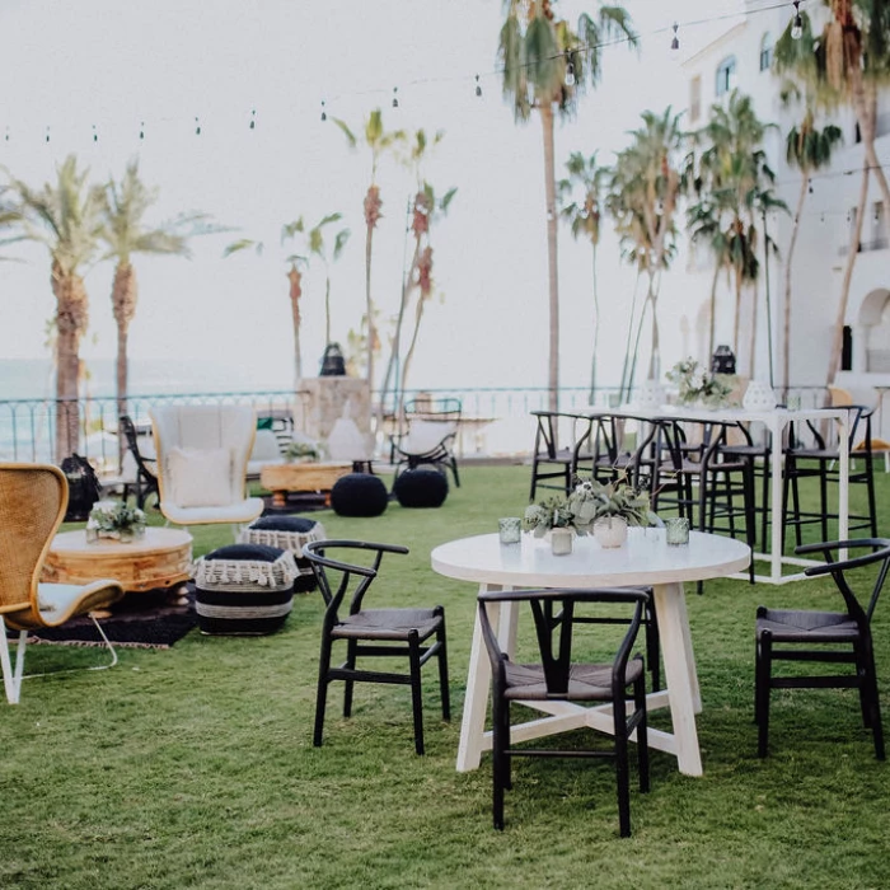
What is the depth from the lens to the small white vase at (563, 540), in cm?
410.9
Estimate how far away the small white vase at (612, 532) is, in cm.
420.7
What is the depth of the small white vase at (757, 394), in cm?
748.8
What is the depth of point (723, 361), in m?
9.711
